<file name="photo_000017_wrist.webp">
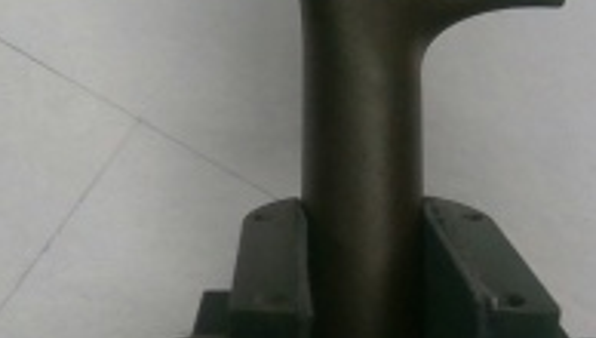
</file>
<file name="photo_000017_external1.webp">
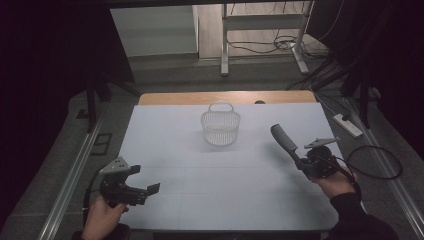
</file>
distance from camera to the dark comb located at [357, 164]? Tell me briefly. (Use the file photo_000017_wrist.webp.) About 8.8 centimetres.
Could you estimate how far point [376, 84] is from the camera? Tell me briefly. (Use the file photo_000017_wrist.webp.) Looks like 8.9 centimetres.
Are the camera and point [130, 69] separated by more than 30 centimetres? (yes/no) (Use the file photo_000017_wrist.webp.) no
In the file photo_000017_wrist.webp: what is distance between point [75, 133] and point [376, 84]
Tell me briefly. Somewhere around 10.7 centimetres.
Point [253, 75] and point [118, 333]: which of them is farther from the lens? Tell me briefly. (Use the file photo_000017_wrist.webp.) I'd go with point [253, 75].
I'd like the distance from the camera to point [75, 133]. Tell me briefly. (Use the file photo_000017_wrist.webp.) 17.2 centimetres.
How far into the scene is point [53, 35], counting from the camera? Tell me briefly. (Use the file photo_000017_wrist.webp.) About 18.3 centimetres.
